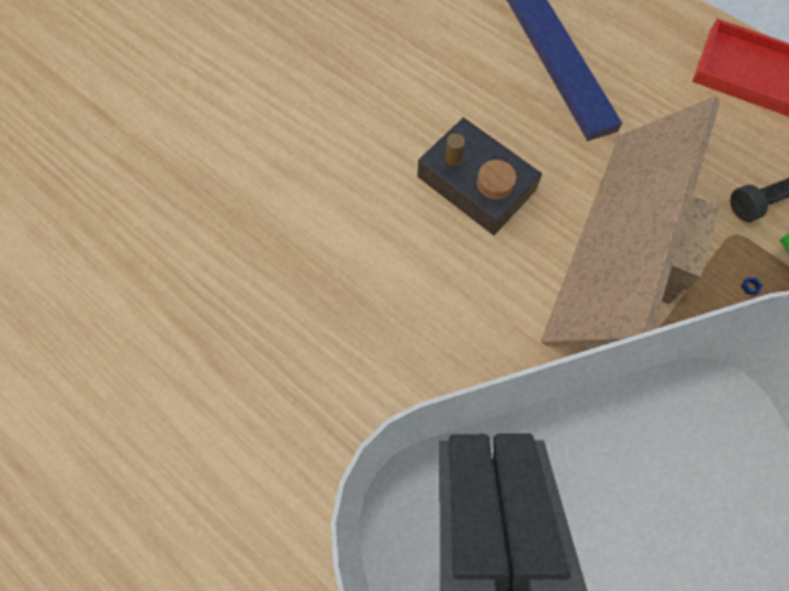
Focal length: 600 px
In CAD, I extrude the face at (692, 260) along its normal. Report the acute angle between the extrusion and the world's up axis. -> 0 degrees
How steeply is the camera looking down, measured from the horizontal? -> 70 degrees
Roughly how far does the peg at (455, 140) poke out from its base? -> 2 cm
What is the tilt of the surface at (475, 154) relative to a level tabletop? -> 0 degrees
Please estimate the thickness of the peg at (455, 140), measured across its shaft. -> 1 cm
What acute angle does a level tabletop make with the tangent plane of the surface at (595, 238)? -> 59 degrees
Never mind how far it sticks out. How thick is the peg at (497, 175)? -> 2 cm
